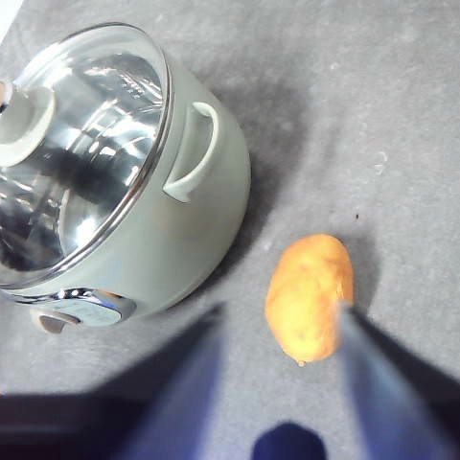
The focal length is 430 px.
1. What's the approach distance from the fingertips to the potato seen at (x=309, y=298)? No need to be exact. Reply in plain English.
Ignoring sideways offset, the potato seen at (x=309, y=298) is ahead of the fingertips along the tool axis by 0.14 m.
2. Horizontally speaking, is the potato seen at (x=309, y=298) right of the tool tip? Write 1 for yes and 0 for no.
1
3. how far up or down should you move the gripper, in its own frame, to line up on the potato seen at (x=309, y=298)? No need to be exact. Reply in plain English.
For the arm to point straight at the potato seen at (x=309, y=298), its up/down shift in gripper coordinates is 0.08 m down.
